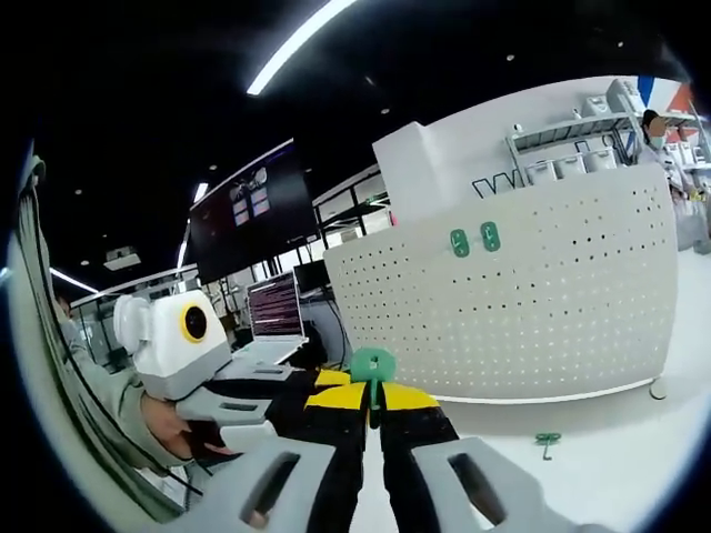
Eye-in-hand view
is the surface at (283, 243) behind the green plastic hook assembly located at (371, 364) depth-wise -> yes
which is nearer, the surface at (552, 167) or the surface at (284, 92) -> the surface at (552, 167)
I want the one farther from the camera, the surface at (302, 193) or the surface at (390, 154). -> the surface at (390, 154)
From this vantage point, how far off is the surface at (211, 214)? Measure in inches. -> 29.3 inches
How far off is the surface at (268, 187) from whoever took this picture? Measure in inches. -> 26.6 inches
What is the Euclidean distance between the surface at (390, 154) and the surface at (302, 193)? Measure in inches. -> 100.9 inches
